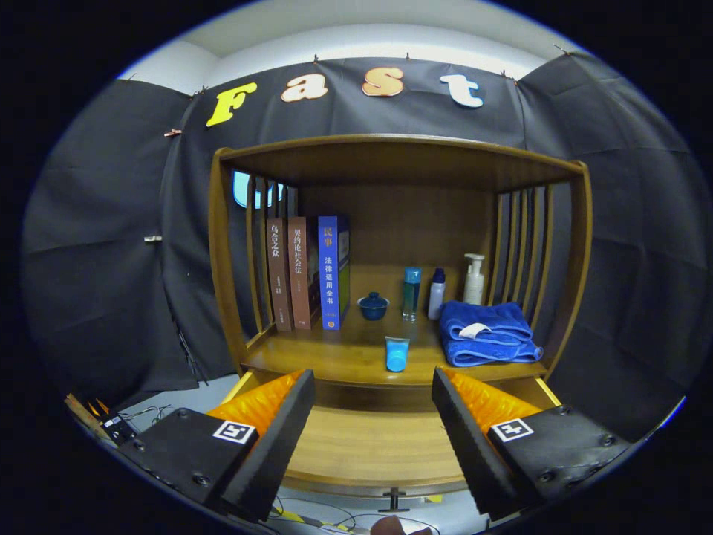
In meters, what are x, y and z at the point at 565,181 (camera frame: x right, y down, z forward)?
(0.334, -0.168, 0.260)

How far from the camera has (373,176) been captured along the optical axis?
1.596 ft

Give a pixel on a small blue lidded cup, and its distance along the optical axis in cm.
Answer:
[373, 305], 55.2 cm

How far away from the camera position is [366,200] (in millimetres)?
624

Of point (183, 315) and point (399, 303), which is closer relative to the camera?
point (399, 303)

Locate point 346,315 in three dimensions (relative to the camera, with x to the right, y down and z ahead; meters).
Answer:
(-0.026, 0.135, 0.590)

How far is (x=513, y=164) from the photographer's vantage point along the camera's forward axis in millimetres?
271

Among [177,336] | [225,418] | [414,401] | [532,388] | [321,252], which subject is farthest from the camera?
[177,336]

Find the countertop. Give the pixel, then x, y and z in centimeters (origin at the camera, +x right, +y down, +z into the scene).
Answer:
(310, 360), at (-8.2, 18.1, 38.2)

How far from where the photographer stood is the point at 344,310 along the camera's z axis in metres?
0.578

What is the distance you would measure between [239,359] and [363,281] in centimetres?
40.3

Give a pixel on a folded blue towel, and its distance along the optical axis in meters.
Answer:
[495,335], 0.345 meters

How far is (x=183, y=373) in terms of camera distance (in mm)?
988

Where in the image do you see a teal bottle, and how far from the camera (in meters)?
(411, 293), 0.546 meters

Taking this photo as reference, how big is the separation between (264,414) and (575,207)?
0.433m

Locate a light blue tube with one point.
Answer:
[396,354]

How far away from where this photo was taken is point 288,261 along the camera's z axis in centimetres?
48.6

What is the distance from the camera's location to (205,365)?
3.623 ft

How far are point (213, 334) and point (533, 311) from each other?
142.0cm

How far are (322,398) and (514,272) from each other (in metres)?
0.515

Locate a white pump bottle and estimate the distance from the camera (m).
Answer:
(474, 279), 0.516 m

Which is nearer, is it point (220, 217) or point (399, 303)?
point (220, 217)

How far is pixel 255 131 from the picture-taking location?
952 millimetres
